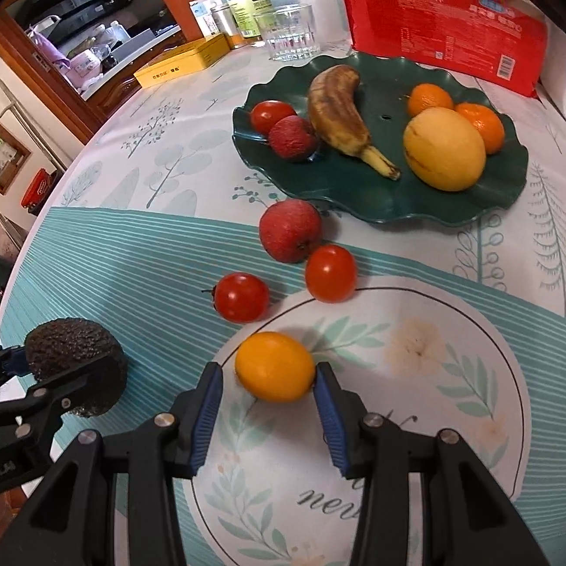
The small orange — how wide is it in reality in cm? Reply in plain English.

3.6 centimeters wide.

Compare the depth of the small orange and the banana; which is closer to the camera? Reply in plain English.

Looks like the small orange.

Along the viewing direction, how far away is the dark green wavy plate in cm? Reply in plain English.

It's about 13.1 centimeters away.

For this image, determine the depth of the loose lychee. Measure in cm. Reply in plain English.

It's about 12.7 centimeters away.

